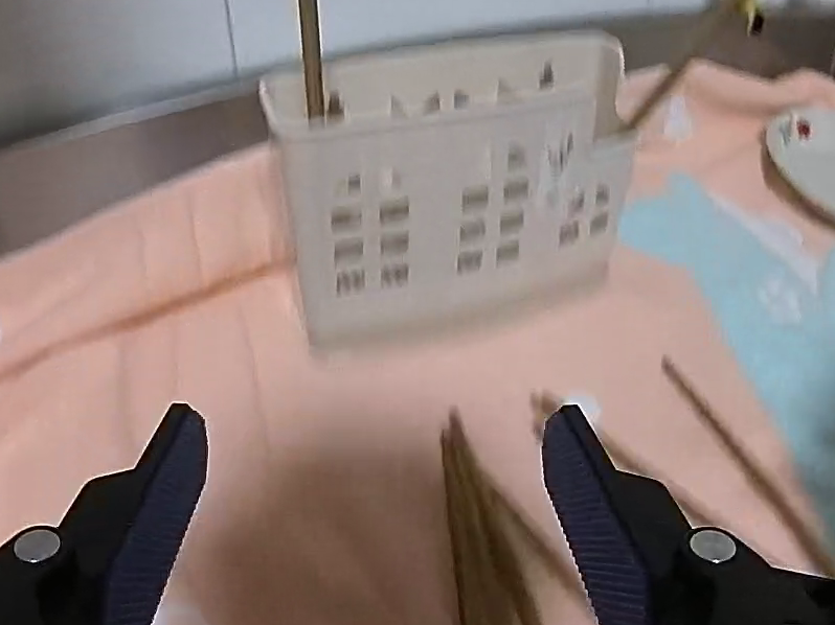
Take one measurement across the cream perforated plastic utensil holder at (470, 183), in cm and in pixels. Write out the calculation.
Real size: about 14.4 cm
Edges: (436, 47), (484, 311)
Size in pixels = sqrt((484 - 436)^2 + (311 - 47)^2) = 268 px
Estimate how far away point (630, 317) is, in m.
0.363
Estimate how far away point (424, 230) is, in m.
0.305
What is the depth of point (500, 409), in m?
0.315
